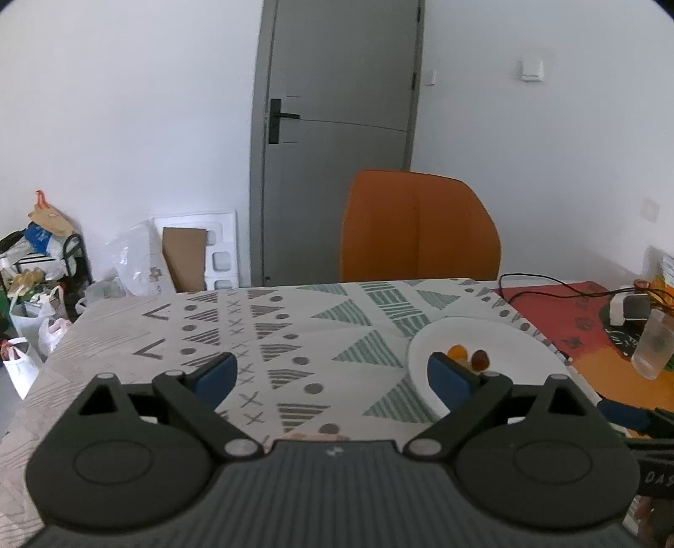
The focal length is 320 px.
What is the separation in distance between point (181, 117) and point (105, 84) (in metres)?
0.518

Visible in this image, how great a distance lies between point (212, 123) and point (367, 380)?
1.486m

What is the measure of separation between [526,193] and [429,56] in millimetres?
1011

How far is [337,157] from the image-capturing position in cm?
157.7

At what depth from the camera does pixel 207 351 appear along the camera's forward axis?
1.108 feet

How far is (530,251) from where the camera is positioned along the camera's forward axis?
37.56 inches

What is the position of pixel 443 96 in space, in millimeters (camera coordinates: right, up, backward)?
(544, 922, -1299)

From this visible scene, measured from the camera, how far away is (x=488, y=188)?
113.0cm

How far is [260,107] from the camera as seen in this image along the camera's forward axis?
1.347 meters

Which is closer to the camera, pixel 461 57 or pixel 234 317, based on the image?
pixel 234 317

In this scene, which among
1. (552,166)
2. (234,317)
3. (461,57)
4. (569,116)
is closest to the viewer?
(234,317)

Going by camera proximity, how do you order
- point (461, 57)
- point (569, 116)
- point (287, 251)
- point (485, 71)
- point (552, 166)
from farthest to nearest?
1. point (287, 251)
2. point (461, 57)
3. point (485, 71)
4. point (552, 166)
5. point (569, 116)

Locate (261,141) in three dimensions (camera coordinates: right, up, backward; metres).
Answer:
(-0.365, 0.700, -1.432)

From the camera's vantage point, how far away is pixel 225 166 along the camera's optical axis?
144.7cm

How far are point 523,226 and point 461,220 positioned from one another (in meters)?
0.378

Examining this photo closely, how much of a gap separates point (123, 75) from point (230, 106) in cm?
63.8

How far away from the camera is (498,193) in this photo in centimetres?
108.4

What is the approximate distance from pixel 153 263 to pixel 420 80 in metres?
1.722

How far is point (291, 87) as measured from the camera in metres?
1.341

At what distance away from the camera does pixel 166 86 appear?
3.812 feet

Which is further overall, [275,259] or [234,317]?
[275,259]

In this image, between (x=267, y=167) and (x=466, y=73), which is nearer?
(x=466, y=73)

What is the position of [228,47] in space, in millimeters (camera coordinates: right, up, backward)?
(-525, 1156, -1158)
